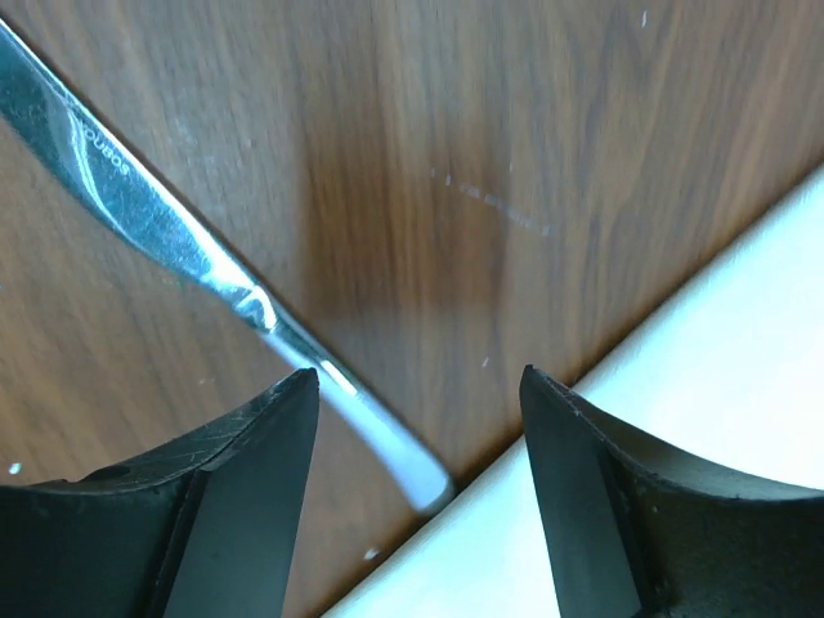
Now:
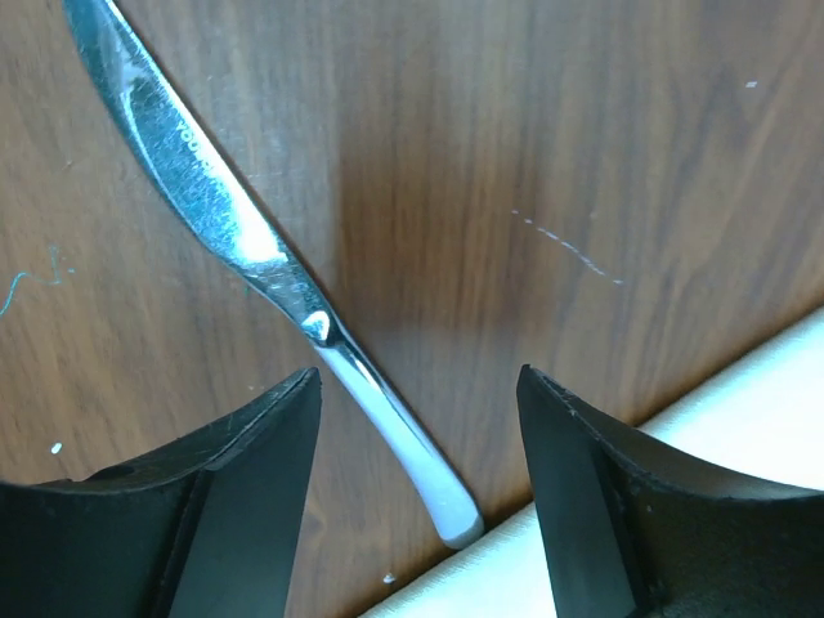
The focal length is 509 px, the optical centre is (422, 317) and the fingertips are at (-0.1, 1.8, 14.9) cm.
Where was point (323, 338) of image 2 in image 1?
[269, 325]
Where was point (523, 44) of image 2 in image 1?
[415, 5]
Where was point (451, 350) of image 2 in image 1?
[393, 320]
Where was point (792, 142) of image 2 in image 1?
[692, 72]
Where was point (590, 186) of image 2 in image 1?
[503, 138]
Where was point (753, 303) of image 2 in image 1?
[682, 233]
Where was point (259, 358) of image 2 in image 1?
[204, 350]
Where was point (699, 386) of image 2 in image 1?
[643, 322]
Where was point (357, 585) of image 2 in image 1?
[339, 564]
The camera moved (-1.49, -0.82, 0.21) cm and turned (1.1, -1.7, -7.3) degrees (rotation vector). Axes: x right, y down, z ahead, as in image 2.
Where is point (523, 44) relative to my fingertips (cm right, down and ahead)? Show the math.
Same point in image 1: (415, 5)
Lens distortion: small
Without the rotation = (415, 5) rotated by (-1.1, 1.7, 7.3) degrees = (469, 20)
Parallax in x = 469 − 523 = -54 px
Pixels from centre = 469 − 422 = 47 px
Depth = (focal length × move right − pixels from centre × move ahead) / parallax = (509 × (-1.49) − 47 × 0.21) / (-54) = (-758.41 − 9.87) / (-54) = -768.28 / (-54) = 14.2 cm
Right of the camera = (x − centre x) × depth / focal length = (523 − 422) × 14.2 / 509 = 2.8 cm
Down from the camera = (y − centre y) × depth / focal length = (44 − 317) × 14.2 / 509 = -7.6 cm
From the fingertips = (right, down, depth) − fingertips = (2.8, -7.6, 14.2) − (-0.1, 1.8, 14.9) = (2.9, -9.4, -0.7) cm
Would the fingertips close on that exact spot? no
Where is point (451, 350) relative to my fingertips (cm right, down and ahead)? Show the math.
Same point in image 1: (393, 320)
Lens distortion: small
Without the rotation = (393, 320) rotated by (-1.1, 1.7, 7.3) degrees = (407, 327)
Parallax in x = 407 − 451 = -44 px
Pixels from centre = 407 − 422 = -15 px
Depth = (focal length × move right − pixels from centre × move ahead) / parallax = (509 × (-1.49) − (-15) × 0.21) / (-44) = (-758.41 − (-3.15)) / (-44) = -755.26 / (-44) = 17.2 cm
Right of the camera = (x − centre x) × depth / focal length = (451 − 422) × 17.2 / 509 = 1.0 cm
Down from the camera = (y − centre y) × depth / focal length = (350 − 317) × 17.2 / 509 = 1.1 cm
From the fingertips = (right, down, depth) − fingertips = (1.0, 1.1, 17.2) − (-0.1, 1.8, 14.9) = (1.1, -0.7, 2.3) cm
Would the fingertips close on that exact spot? no
